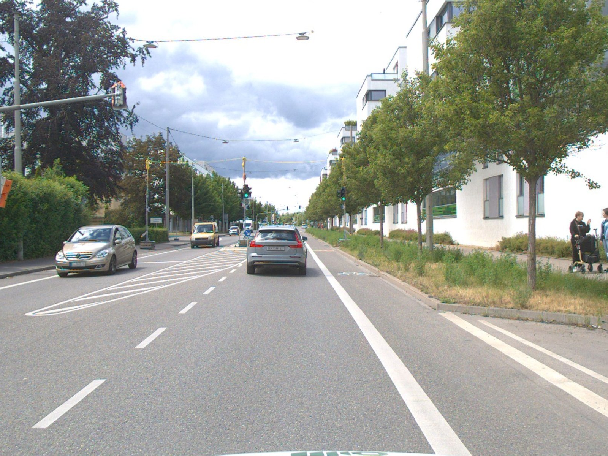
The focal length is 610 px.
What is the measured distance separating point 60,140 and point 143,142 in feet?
63.0

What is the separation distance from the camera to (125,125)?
4909 centimetres

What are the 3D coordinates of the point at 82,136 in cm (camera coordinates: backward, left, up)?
(-4714, 1701, 670)

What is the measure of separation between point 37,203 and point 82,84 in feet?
63.4

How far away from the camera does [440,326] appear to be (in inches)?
373

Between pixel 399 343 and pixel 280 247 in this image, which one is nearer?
pixel 399 343

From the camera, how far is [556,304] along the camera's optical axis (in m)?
10.5

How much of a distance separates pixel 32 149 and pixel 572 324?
146ft

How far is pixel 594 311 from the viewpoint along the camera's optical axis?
32.3 feet

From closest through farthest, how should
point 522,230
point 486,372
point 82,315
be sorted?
1. point 486,372
2. point 82,315
3. point 522,230

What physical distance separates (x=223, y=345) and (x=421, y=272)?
9763mm

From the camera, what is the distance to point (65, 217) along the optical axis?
30.6 meters

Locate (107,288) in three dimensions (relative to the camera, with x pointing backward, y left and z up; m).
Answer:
(-15.40, 4.91, -1.43)

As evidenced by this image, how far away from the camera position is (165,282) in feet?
54.4

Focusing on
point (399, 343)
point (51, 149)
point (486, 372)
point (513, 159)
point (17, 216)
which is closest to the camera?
point (486, 372)

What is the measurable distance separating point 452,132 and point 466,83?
3.24 ft

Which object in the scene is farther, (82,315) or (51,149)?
(51,149)

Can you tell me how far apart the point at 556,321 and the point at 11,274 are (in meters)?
17.4

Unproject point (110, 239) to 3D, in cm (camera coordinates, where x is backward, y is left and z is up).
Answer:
(-2110, 663, -37)

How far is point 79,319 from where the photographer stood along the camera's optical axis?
1016cm

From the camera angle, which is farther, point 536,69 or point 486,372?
point 536,69

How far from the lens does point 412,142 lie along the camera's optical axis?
20495mm

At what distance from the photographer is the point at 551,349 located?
7707 mm
